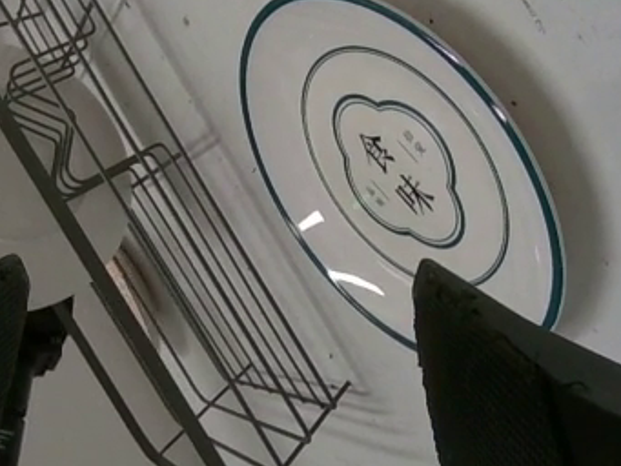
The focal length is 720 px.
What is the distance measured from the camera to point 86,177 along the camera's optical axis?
0.510m

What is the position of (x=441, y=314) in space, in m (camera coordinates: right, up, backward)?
(0.023, -0.014, -0.128)

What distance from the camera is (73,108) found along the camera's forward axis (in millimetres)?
509

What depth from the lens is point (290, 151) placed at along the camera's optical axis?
1.184ft

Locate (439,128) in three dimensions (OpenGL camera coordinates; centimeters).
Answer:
(4.9, 4.0, -27.4)

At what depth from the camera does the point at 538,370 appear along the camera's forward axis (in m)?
0.092

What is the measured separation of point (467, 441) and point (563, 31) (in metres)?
0.146

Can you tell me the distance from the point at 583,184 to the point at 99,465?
0.983 metres

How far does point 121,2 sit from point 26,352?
348 mm

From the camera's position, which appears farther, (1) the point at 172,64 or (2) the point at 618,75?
(1) the point at 172,64

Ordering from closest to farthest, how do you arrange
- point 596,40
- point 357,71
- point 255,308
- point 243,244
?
point 596,40 → point 357,71 → point 243,244 → point 255,308

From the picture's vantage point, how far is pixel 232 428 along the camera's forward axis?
87.2cm

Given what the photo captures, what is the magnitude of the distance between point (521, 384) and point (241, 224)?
405 mm

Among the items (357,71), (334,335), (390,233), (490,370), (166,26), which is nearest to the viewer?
(490,370)

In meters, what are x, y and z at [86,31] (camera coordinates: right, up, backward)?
(-0.169, 0.152, -0.518)

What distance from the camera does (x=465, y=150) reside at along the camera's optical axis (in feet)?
0.885

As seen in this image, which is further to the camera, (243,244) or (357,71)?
(243,244)

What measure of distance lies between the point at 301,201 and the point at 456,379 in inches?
10.23

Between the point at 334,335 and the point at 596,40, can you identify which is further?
the point at 334,335

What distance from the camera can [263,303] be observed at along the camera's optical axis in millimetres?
539

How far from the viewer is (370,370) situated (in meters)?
0.457

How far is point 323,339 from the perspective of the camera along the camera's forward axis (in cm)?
49.0

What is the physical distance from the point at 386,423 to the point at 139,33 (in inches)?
11.91
